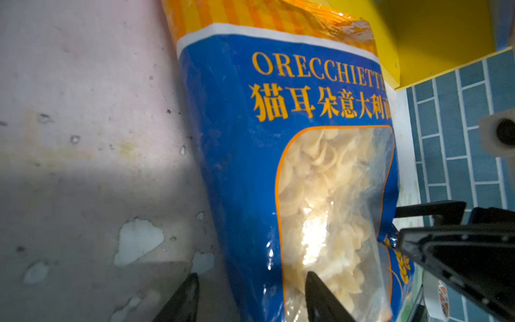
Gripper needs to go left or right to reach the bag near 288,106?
right
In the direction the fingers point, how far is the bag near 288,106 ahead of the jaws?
3.5cm
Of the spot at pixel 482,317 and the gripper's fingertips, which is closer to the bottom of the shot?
the spot at pixel 482,317
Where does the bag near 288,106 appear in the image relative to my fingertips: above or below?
above
